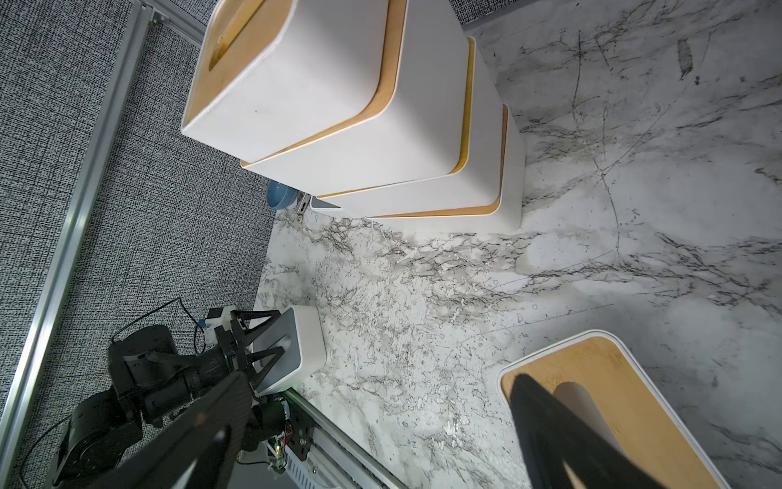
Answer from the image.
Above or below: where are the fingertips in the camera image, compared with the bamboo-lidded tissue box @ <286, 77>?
below
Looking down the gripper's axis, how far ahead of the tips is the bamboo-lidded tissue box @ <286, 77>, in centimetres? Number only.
10
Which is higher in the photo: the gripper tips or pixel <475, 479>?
the gripper tips
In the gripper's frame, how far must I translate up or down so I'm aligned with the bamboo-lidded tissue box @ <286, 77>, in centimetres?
up: 9
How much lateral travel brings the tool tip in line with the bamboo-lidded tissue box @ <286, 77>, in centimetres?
left: 5
